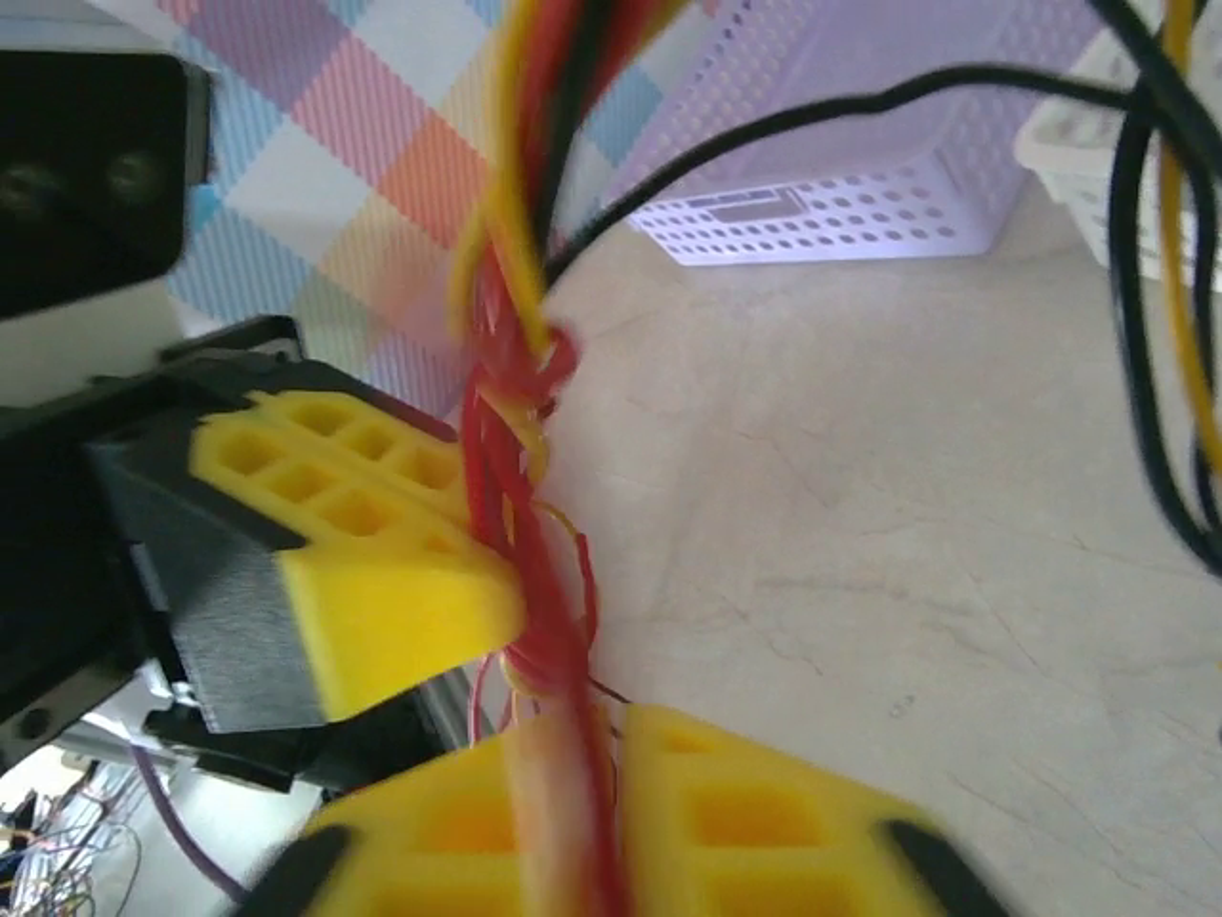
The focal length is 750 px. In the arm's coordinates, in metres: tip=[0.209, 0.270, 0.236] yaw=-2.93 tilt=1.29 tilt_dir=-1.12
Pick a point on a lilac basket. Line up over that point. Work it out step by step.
Lilac basket: pixel (919, 180)
Where the gripper would land: below the image
Error right in the image ~ 0.064 m
Error up in the image ~ 0.289 m
Image right, in the arm's axes = (cos(yaw), sin(yaw)) = (cos(-2.93), sin(-2.93)) = (-0.978, -0.210)
Image up, in the arm's axes = (-sin(yaw), cos(yaw)) = (0.210, -0.978)
Move = error right * image right + error up * image up = 0.064 * (-0.978, -0.210) + 0.289 * (0.210, -0.978) = (-0.002, -0.296) m
Goal = tip + move = (0.209, 0.270) + (-0.002, -0.296) = (0.207, -0.026) m
Length of the move = sqrt((-0.002)**2 + (-0.296)**2) = 0.296 m
Lined up to begin with (within 0.02 m)? 0.296 >= 0.02, so no
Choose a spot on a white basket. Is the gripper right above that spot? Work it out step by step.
White basket: pixel (1066, 138)
Where the gripper would land: below the image
Error right in the image ~ 0.115 m
Error up in the image ~ 0.255 m
Image right, in the arm's axes = (cos(yaw), sin(yaw)) = (cos(-2.93), sin(-2.93)) = (-0.978, -0.210)
Image up, in the arm's axes = (-sin(yaw), cos(yaw)) = (0.210, -0.978)
Move = error right * image right + error up * image up = 0.115 * (-0.978, -0.210) + 0.255 * (0.210, -0.978) = (-0.059, -0.274) m
Goal = tip + move = (0.209, 0.270) + (-0.059, -0.274) = (0.150, -0.004) m
Length of the move = sqrt((-0.059)**2 + (-0.274)**2) = 0.280 m
Lined up (within 0.02 m)? 0.280 >= 0.02, so no
